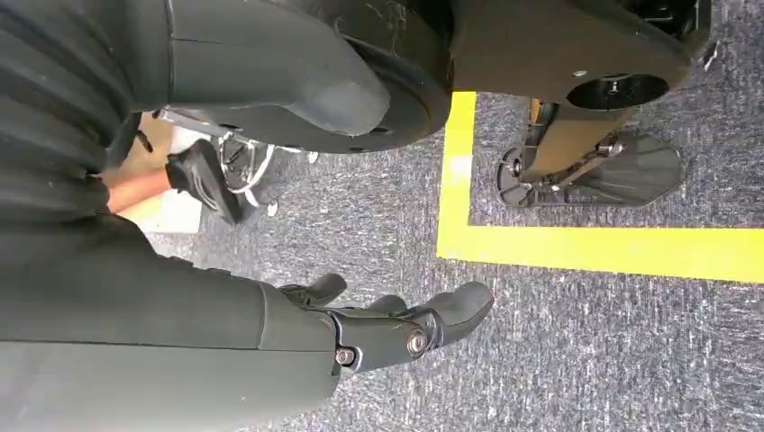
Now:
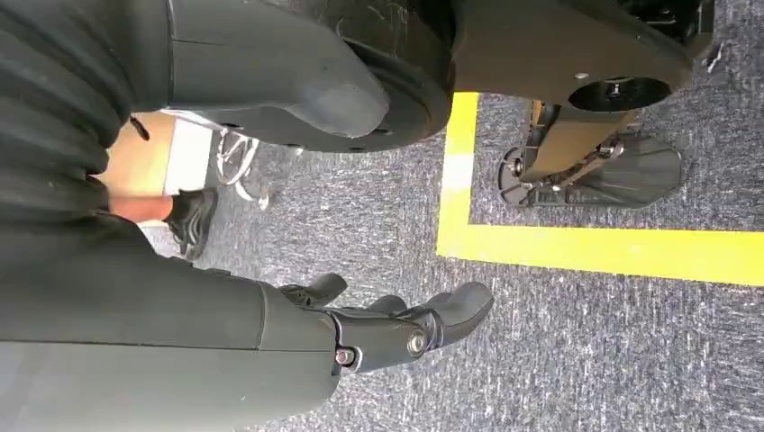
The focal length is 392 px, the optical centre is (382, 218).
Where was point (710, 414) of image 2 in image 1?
[714, 412]
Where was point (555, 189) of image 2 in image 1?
[554, 189]
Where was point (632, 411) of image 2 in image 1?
[635, 411]
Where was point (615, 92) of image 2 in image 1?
[613, 89]
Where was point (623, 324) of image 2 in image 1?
[625, 323]
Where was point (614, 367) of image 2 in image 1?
[617, 367]
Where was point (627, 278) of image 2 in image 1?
[628, 277]
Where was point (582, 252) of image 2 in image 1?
[582, 251]
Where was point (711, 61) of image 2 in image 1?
[707, 59]
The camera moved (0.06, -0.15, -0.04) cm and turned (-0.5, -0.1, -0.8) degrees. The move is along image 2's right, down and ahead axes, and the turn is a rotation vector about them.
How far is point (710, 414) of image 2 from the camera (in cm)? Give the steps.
Match in image 1: (714, 412)
Lens distortion: small
Corrected for the turn = (714, 412) rotated by (0.5, 0.1, 0.8) degrees = (711, 413)
Shift in x = 711 − 710 = 1 px, too small to triangulate
Estimated depth ≈ 36.5 cm
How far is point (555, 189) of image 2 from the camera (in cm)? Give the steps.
Match in image 1: (554, 189)
Lens distortion: small
Corrected for the turn = (554, 189) rotated by (0.5, 0.1, 0.8) degrees = (555, 188)
Shift in y = 188 − 189 = -1 px, too small to triangulate
Estimated depth ≈ 44.5 cm
